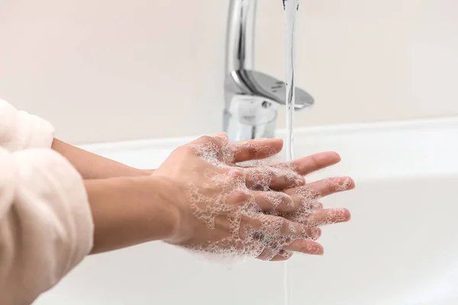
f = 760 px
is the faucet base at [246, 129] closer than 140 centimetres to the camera Yes
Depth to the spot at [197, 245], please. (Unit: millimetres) 584
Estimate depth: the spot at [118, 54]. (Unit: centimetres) 80.6
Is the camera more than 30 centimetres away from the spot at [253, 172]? Yes
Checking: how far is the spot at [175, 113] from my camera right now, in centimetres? 84.9
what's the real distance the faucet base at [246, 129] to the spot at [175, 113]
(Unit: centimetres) 11.1
